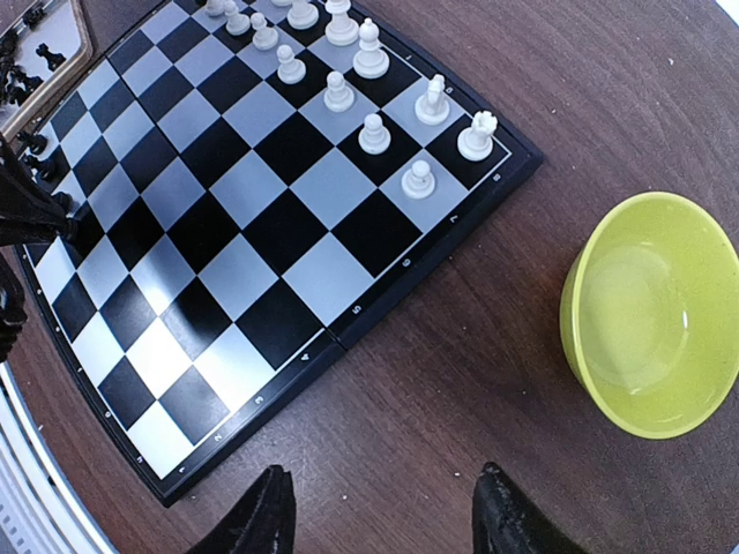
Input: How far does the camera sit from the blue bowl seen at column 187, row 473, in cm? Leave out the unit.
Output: Not in this picture.
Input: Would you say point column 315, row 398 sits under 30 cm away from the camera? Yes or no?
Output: Yes.
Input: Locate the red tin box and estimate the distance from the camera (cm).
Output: Red tin box not found.
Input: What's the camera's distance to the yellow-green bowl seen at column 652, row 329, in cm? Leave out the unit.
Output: 18.1
